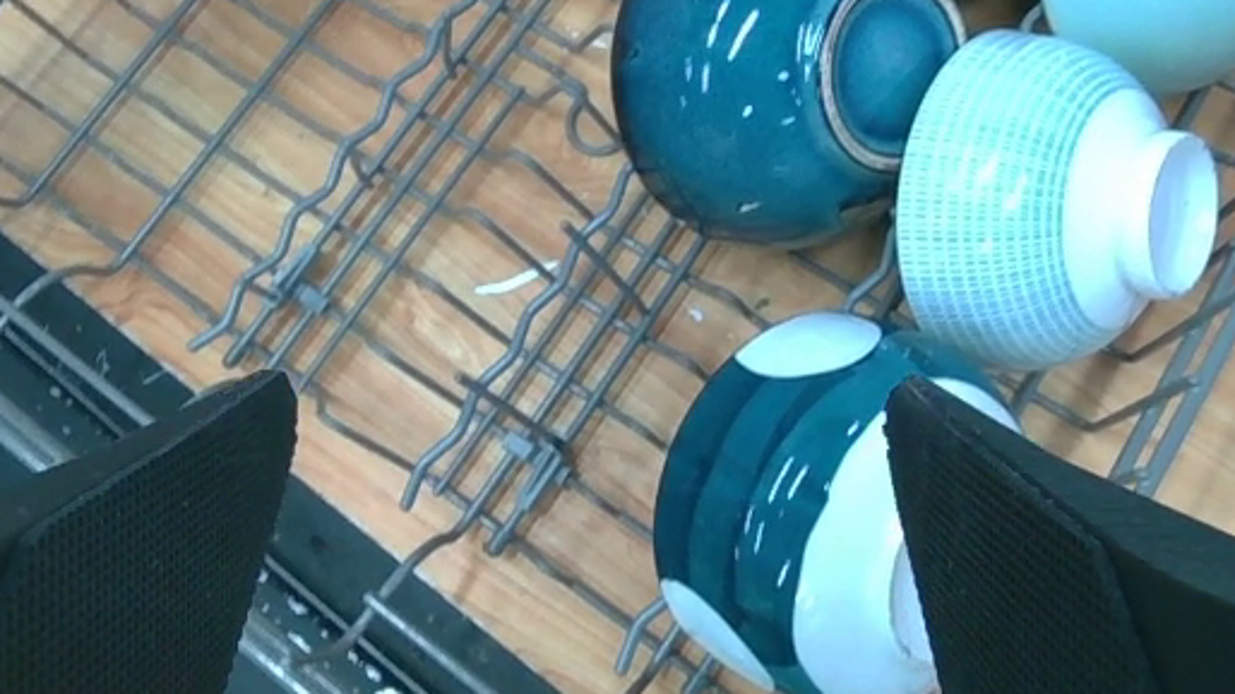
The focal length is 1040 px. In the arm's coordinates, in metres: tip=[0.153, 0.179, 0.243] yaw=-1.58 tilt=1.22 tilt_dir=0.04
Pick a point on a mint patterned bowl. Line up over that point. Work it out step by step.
Mint patterned bowl: pixel (1058, 195)
Going straight down, the gripper lands at: (681, 509)
Error right in the picture: about 0.106 m
Error up in the picture: about 0.082 m
Picture right, in the arm's axes = (cos(yaw), sin(yaw)) = (cos(-1.58), sin(-1.58)) = (-0.009, -1.000)
Picture up, in the arm's axes = (-sin(yaw), cos(yaw)) = (1.000, -0.009)
Move = error right * picture right + error up * picture up = 0.106 * (-0.009, -1.000) + 0.082 * (1.000, -0.009) = (0.081, -0.107) m
Target = tip + move = (0.153, 0.179) + (0.081, -0.107) = (0.234, 0.072) m
Distance to move = sqrt(0.081^2 + (-0.107)^2) = 0.134 m
Lined up to begin with (within 0.02 m)? 0.134 >= 0.02, so no
